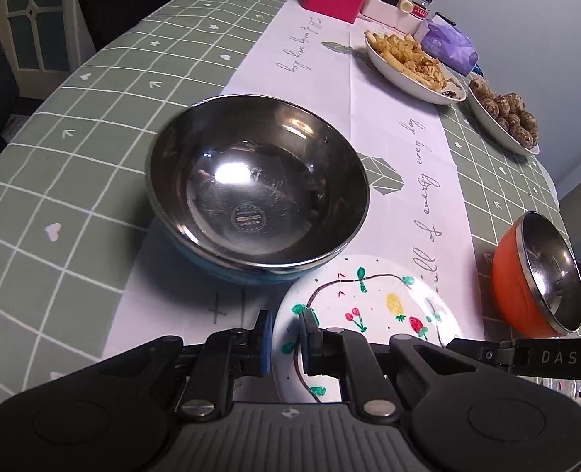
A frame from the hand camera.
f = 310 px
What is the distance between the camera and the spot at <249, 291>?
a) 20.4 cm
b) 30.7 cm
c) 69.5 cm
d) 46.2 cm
a
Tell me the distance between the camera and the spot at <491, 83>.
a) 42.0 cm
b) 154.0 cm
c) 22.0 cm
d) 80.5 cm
d
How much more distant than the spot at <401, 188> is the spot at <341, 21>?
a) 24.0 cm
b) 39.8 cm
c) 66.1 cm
a
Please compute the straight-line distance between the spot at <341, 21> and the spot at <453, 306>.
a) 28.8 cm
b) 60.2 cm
b
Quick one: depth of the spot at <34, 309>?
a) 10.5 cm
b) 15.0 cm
b
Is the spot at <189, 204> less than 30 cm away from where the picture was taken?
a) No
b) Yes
b
